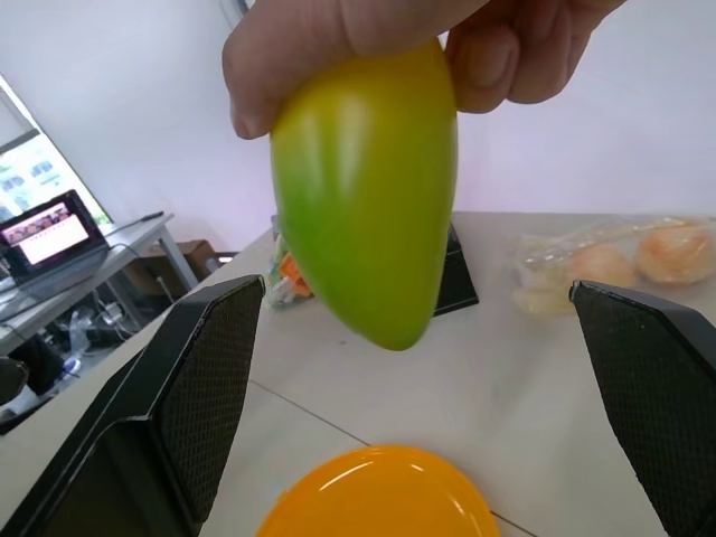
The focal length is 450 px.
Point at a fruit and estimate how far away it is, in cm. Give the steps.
Location: (369, 190)
Edges: (362, 335), (364, 57)
Apparent size = √((364 - 362)² + (335 - 57)²) = 278 px
Real size ≈ 7.0 cm
Distance from the camera = focal length · real size / apparent size = 450 · 7.0 / 278 = 11.3 cm
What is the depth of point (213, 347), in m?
0.073
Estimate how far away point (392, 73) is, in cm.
10.2
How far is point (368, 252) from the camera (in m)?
0.107
